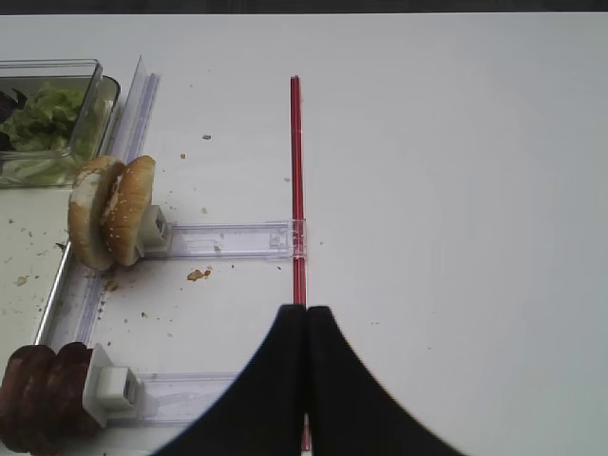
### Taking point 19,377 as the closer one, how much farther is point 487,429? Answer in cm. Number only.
4.6

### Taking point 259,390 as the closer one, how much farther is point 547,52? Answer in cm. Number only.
50.2

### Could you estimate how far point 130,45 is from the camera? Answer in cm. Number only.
57.0

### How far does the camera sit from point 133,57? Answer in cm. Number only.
55.6

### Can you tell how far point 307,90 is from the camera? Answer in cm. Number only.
52.5

